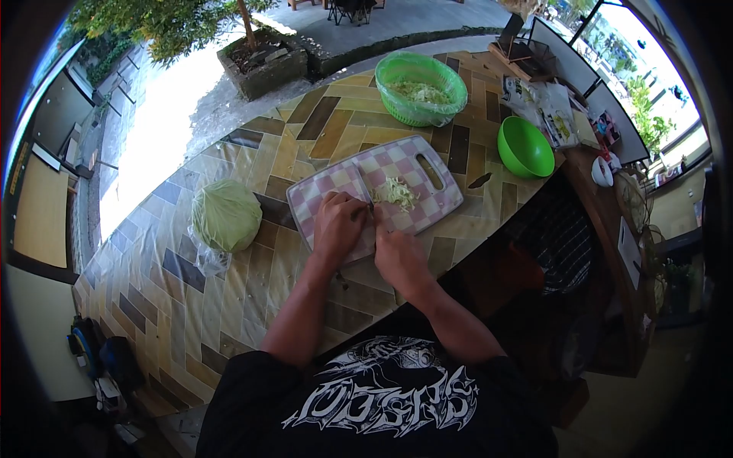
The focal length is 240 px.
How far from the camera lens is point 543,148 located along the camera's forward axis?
0.490 metres

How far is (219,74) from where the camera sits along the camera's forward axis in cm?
190.9

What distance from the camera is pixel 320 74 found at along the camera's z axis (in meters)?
2.075

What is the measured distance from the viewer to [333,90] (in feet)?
1.969

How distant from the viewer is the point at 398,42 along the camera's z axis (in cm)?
216.4

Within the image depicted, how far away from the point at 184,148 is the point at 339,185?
211.9 cm

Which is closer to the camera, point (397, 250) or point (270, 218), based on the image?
point (397, 250)

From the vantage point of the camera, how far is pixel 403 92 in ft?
1.781

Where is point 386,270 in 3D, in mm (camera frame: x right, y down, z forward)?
(38, 80, 387)

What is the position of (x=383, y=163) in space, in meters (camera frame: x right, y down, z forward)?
(0.044, -0.133, 0.517)

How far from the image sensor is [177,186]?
49.5 cm

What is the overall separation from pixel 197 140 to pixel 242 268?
201.4cm

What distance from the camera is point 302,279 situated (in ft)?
1.295

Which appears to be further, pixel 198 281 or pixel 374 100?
pixel 374 100

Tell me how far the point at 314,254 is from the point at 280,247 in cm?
10.4

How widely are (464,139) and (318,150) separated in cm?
39.2

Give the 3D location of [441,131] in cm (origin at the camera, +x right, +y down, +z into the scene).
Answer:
(20.7, -24.5, 57.5)

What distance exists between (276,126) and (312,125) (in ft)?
0.322

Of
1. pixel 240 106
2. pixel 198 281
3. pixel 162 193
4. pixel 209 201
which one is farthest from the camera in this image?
pixel 240 106

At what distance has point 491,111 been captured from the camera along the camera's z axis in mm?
620

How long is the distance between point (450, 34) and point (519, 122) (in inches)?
124.51

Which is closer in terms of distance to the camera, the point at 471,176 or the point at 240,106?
the point at 471,176

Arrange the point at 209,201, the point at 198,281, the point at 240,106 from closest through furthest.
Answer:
1. the point at 209,201
2. the point at 198,281
3. the point at 240,106
